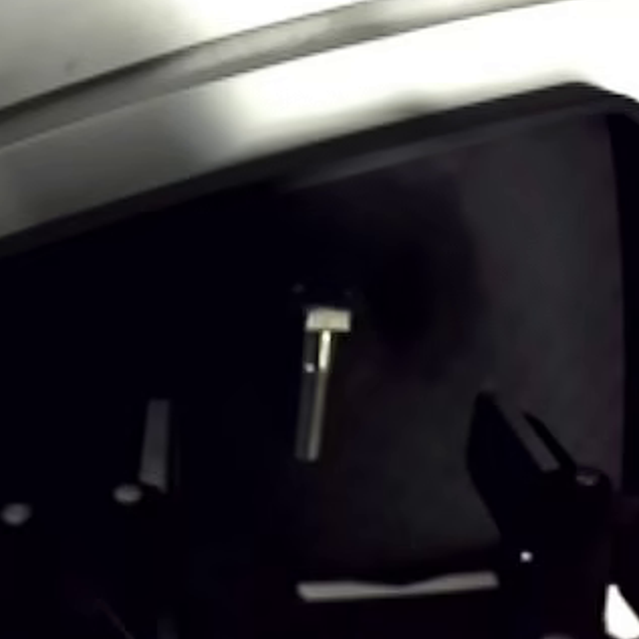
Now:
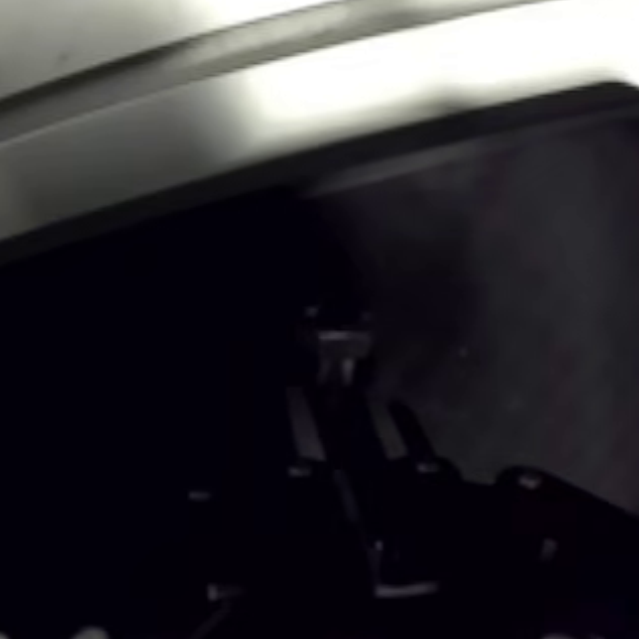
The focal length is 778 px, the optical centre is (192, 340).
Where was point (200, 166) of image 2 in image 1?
[188, 165]
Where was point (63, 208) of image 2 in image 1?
[70, 203]
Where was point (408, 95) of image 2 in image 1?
[383, 98]
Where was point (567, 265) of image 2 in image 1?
[535, 253]
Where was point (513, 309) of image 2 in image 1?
[484, 294]
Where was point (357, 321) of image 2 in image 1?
[341, 297]
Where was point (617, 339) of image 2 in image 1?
[586, 323]
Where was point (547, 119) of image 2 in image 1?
[510, 118]
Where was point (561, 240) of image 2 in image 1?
[528, 230]
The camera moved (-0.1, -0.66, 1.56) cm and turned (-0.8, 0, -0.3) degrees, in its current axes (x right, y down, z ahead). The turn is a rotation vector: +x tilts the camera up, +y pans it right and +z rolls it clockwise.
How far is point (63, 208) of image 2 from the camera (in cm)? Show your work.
In image 1: (70, 203)
Lens distortion: small
Without the rotation = (70, 203) rotated by (0.8, 0, 0.3) degrees = (70, 191)
Shift in y = 191 - 208 = -17 px
Pixels from centre = 191 - 340 = -149 px
Depth = (focal length × move down - pixels from centre × move ahead) / shift = (778 × (-0.66) - (-149) × 1.56) / (-17) = (-513.48 - (-232.44)) / (-17) = -281.04 / (-17) = 16.5 cm
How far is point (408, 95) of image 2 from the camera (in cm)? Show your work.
In image 1: (383, 98)
Lens distortion: too large to triangulate
Depth by eye ≈ 15.5 cm
